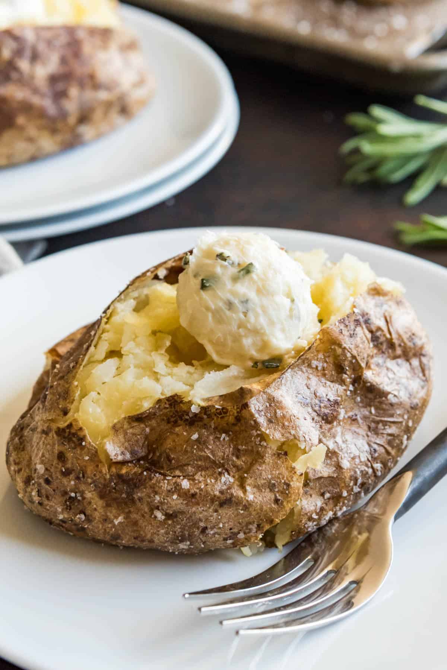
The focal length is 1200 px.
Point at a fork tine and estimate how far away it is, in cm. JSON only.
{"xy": [292, 585], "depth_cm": 31.4}
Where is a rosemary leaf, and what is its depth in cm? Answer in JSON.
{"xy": [408, 167], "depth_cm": 56.2}
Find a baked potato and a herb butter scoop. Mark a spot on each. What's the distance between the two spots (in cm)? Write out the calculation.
Baked potato: at (214, 417), depth ~ 31.6 cm
Herb butter scoop: at (245, 299), depth ~ 32.3 cm
Offset in the image plane ~ 3.2 cm
Depth offset = 32.3 - 31.6 = 0.7 cm
Straight-line distance = sqrt(offset in the image plane**2 + depth offset**2) = sqrt(3.2**2 + 0.7**2) = 3.3 cm
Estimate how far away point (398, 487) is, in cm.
33.5
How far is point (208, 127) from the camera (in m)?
0.55
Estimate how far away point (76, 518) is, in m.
0.32
